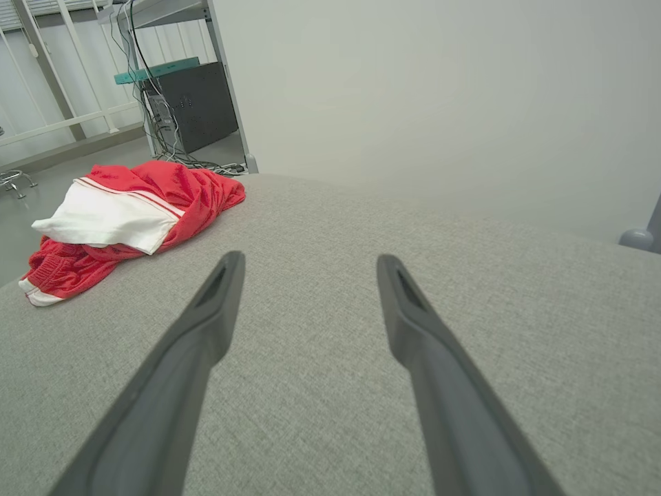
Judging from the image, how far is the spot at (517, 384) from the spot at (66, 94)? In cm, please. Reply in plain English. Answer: The spot at (517, 384) and the spot at (66, 94) sit about 346.5 cm from each other.
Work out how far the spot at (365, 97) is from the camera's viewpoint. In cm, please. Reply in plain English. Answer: The z-distance from the camera to the spot at (365, 97) is 71.8 cm.
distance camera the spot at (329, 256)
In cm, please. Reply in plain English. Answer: The spot at (329, 256) appears at a camera distance of 32.4 cm.
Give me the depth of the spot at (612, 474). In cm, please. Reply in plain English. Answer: The spot at (612, 474) sits 14.9 cm from the camera.
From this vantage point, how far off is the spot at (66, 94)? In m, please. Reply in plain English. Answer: The spot at (66, 94) appears at a camera distance of 2.515 m.
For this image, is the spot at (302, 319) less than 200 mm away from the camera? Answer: no
